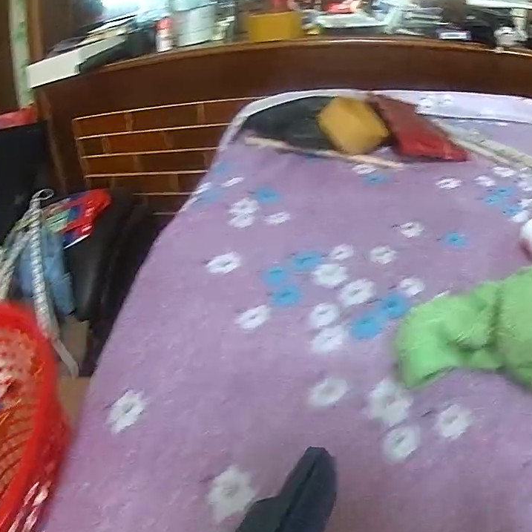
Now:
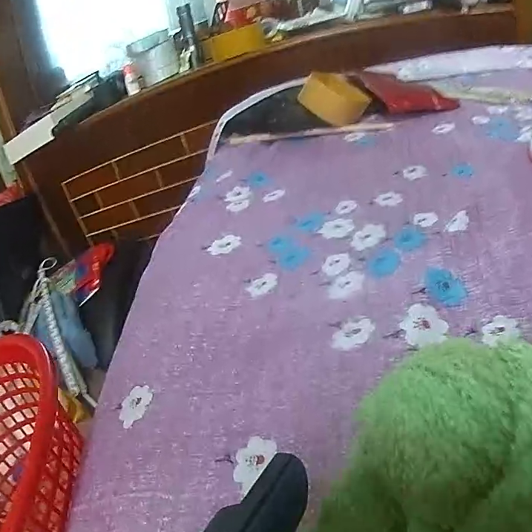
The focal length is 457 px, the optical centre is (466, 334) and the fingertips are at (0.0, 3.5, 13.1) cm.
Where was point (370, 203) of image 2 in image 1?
[365, 254]
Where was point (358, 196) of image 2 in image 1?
[356, 243]
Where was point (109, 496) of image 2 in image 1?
[96, 491]
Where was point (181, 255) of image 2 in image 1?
[184, 262]
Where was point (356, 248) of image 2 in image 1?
[344, 302]
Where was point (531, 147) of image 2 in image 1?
[522, 234]
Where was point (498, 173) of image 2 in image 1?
[488, 251]
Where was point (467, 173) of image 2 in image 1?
[459, 242]
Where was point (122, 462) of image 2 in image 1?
[110, 462]
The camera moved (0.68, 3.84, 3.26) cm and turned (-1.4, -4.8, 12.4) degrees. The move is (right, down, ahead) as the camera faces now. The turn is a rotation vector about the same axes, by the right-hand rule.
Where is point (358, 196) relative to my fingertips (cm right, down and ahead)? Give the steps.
In image 1: (356, 243)
Lens distortion: too large to triangulate
Depth: about 31.5 cm
Right of the camera: about -7.8 cm
Down from the camera: about -10.0 cm
From the fingertips = (right, down, depth) - fingertips = (-7.8, -10.0, 31.5) - (0.0, 3.5, 13.1) = (-7.8, -13.5, 18.4) cm
Would closing now pinch that exact spot? no
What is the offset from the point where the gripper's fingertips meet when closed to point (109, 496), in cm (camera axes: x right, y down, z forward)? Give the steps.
In image 1: (96, 491)
Lens distortion: noticeable, but triangulation still works here
Without the rotation = (96, 491) rotated by (1.4, 4.8, -12.4) degrees = (196, 537)
Disparity in x = 196 - 109 = 87 px
Pixels from centre = 196 - 466 = -270 px
Depth = (focal length * move right - pixels from centre * move ahead) / disparity = (457 * 0.68 - (-270) * 3.26) / 87 = (310.76 - (-880.2)) / 87 = 1190.96 / 87 = 13.7 cm
Right of the camera: about -14.8 cm
Down from the camera: about 6.7 cm
From the fingertips = (right, down, depth) - fingertips = (-14.8, 6.7, 13.7) - (0.0, 3.5, 13.1) = (-14.8, 3.2, 0.6) cm
Would closing now pinch that exact spot? no
